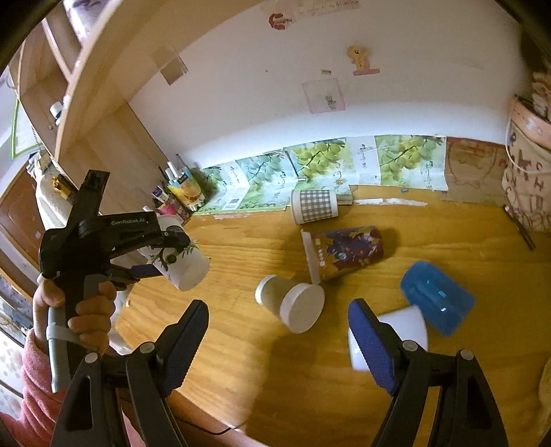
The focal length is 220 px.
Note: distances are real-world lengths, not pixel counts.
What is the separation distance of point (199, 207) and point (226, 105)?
0.35 meters

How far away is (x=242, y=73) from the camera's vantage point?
0.37 m

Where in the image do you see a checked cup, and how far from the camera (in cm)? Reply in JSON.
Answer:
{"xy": [314, 206], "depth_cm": 38.6}

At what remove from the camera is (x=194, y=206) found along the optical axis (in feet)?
2.16

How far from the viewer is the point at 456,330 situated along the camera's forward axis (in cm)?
18.2

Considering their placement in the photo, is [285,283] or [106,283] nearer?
[106,283]

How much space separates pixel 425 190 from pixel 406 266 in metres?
0.19

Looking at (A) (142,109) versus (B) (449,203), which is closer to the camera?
(B) (449,203)

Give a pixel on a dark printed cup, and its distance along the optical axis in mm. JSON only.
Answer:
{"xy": [342, 252], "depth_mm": 278}

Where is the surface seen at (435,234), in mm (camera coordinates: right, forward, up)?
(267, 293, -12)

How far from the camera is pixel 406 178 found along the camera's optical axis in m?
0.40

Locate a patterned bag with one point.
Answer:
[533,171]

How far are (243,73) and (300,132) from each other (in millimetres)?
181

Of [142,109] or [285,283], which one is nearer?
[285,283]

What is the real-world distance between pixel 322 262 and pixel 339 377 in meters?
0.15

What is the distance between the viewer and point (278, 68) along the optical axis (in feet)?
1.12

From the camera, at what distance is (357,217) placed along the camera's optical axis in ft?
1.28

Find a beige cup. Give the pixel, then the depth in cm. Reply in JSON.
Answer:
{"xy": [289, 301], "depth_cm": 25.1}

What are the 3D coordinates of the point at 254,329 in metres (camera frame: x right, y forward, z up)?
(-0.033, 0.313, -0.167)

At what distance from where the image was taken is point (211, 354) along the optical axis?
307 millimetres

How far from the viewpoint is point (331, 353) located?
244 millimetres

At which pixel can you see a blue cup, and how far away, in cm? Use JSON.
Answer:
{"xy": [436, 301], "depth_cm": 18.3}

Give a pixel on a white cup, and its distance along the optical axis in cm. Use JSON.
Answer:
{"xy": [409, 324], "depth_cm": 18.2}
